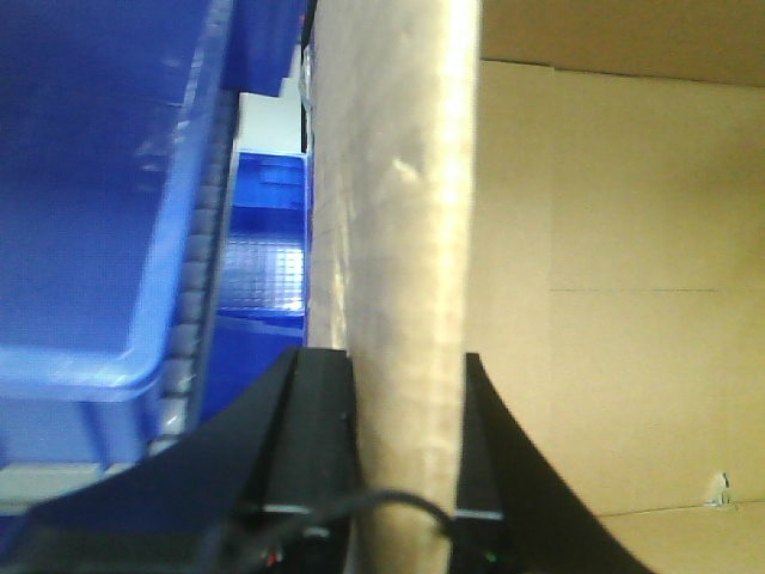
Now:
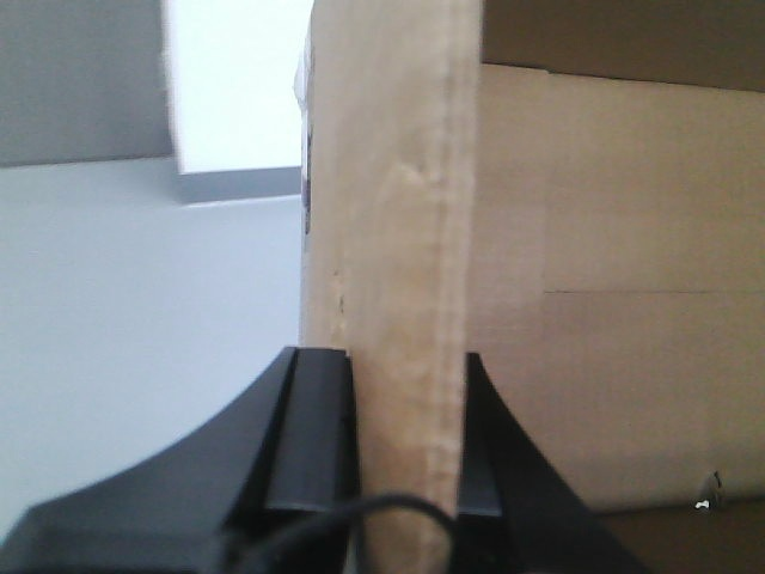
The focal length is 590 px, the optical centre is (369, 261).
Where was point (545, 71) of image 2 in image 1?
[551, 68]
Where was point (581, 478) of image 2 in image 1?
[592, 481]
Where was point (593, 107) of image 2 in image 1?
[603, 108]
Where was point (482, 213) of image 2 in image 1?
[491, 215]
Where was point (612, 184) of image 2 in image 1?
[622, 185]
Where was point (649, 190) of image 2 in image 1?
[660, 191]
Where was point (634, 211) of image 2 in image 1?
[644, 212]
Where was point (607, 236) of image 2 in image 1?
[618, 237]
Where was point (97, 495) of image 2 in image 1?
on the gripper
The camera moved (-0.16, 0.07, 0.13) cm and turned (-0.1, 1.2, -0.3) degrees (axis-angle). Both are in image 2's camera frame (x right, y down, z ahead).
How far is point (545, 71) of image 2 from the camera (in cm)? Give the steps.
Match in image 1: (551, 68)
Lens distortion: small
Corrected for the turn = (551, 68) rotated by (0.1, -1.2, 0.3) degrees = (539, 69)
Disparity in x = 539 - 545 = -6 px, too small to triangulate
Estimated depth ≈ 34.5 cm
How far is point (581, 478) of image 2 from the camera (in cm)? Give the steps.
Match in image 1: (592, 481)
Lens distortion: small
Corrected for the turn = (592, 481) rotated by (0.1, -1.2, 0.3) degrees = (577, 479)
Disparity in x = 577 - 581 = -4 px, too small to triangulate
Estimated depth ≈ 33.8 cm
